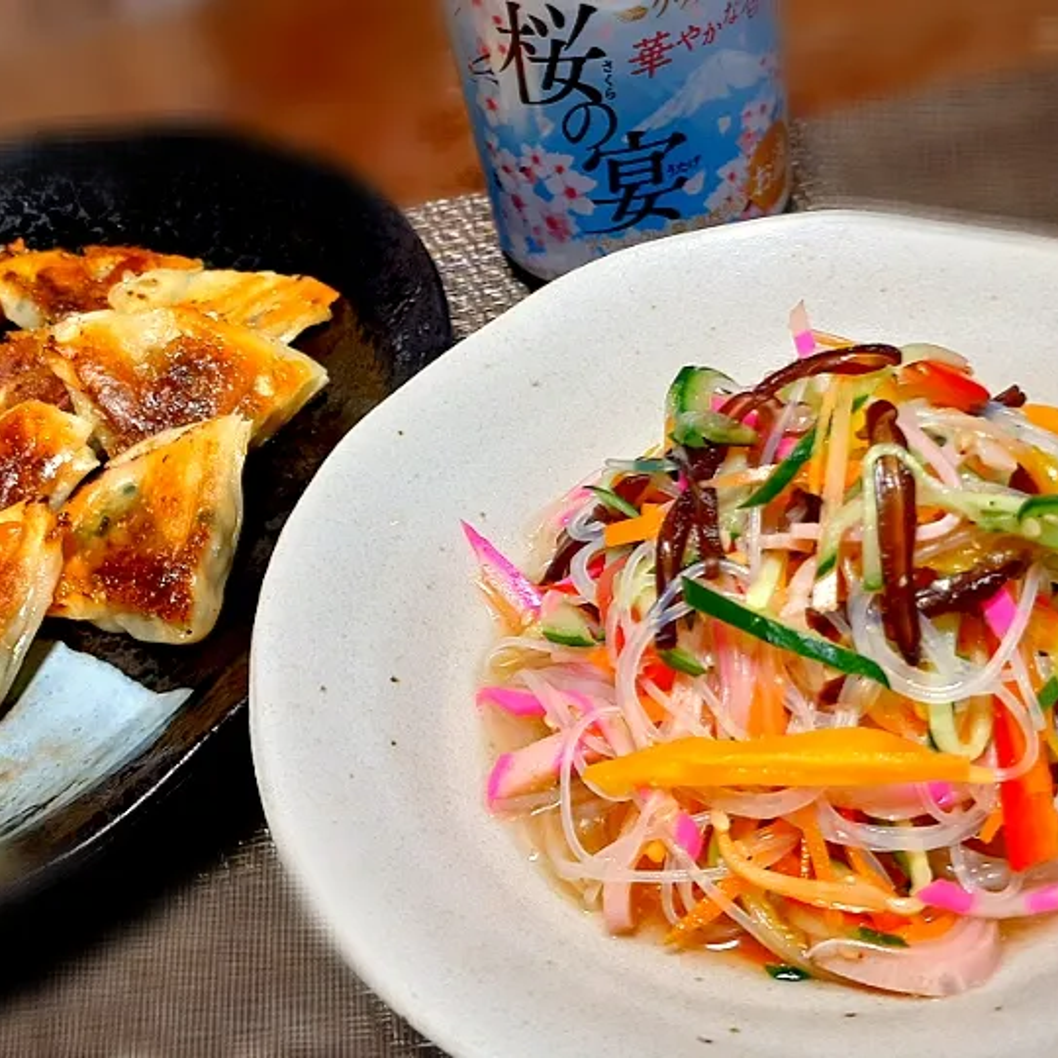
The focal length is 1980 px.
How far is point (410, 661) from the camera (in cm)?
35.0
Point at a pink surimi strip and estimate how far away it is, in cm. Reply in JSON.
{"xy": [504, 575], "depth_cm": 36.4}
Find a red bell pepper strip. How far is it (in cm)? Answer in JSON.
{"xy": [1025, 800], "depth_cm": 30.6}
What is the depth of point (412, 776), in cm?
33.0
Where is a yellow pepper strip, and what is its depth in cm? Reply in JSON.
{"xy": [782, 763], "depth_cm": 30.6}
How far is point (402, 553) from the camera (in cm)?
36.0
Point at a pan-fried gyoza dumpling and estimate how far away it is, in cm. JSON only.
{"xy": [177, 373], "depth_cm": 46.2}
